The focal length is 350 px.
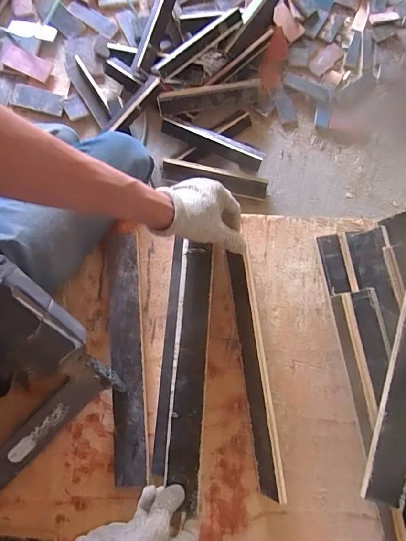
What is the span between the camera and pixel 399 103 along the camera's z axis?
1.358 m

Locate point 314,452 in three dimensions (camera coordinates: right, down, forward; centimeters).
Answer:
(16.5, 27.1, 50.4)

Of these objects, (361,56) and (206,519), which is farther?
(361,56)

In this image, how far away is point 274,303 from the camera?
0.555m

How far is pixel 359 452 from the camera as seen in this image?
49.7 cm

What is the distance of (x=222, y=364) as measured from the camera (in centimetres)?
52.7

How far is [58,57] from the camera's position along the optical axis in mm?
1416

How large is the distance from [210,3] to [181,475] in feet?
5.581

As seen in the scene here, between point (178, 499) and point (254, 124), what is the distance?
1.282 metres

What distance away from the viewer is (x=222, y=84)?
134.5 centimetres

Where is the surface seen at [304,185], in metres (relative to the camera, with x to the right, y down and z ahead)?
(0.383, -0.317, 1.308)

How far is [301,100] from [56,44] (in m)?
1.012

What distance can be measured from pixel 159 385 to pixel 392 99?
1432 millimetres

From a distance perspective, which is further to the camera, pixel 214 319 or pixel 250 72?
pixel 250 72

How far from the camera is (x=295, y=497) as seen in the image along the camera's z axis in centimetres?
48.5

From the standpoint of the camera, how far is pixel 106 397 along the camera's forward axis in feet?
1.705

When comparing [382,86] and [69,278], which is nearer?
[69,278]

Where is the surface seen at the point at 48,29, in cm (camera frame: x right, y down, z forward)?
(-63.1, -98.1, 143.9)

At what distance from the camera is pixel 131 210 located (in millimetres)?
407

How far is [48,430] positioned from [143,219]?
320 millimetres

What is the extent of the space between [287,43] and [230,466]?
155.0 cm
